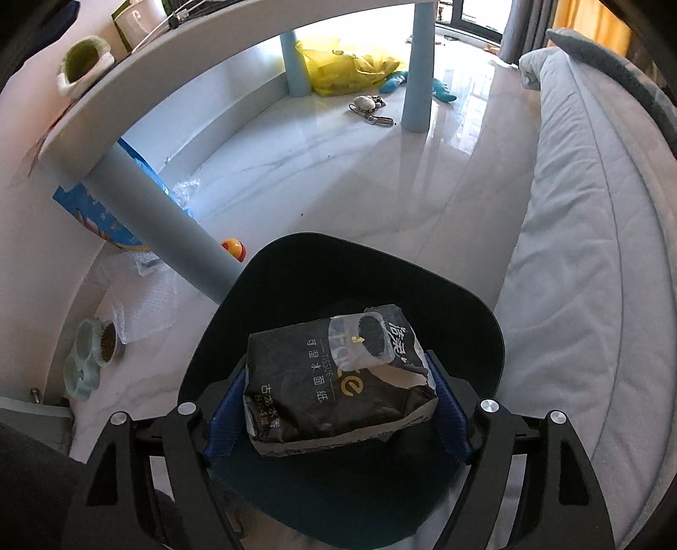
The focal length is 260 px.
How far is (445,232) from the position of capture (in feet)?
1.70

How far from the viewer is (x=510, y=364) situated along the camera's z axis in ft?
0.52

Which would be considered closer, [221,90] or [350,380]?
[350,380]

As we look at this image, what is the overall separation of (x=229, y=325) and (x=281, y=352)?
133 millimetres

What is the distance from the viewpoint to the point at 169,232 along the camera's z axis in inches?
8.51

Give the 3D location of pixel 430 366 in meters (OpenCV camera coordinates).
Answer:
(0.038, 0.032, 0.097)

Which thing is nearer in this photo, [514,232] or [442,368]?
[442,368]

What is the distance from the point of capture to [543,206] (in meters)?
0.23

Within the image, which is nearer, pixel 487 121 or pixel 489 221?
pixel 489 221

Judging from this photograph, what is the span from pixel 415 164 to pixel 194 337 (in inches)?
25.94

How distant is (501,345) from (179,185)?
2.791 feet

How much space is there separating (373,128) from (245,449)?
78.8cm

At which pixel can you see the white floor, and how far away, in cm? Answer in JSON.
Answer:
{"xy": [338, 169], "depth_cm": 60.5}

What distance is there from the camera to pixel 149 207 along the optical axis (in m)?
0.18

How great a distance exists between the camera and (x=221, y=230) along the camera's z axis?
1.898 feet

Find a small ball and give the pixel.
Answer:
(234, 248)

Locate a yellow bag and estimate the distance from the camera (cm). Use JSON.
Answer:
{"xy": [346, 67], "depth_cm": 64.2}

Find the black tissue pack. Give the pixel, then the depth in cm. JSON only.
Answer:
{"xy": [338, 380], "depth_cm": 8.8}

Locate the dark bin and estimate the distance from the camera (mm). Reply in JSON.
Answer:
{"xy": [464, 304], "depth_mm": 183}

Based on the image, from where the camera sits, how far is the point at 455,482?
0.406 ft

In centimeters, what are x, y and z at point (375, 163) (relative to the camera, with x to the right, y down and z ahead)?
(9.6, -31.1, 60.2)

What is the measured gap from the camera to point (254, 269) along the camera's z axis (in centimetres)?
21.5

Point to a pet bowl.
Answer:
(95, 351)
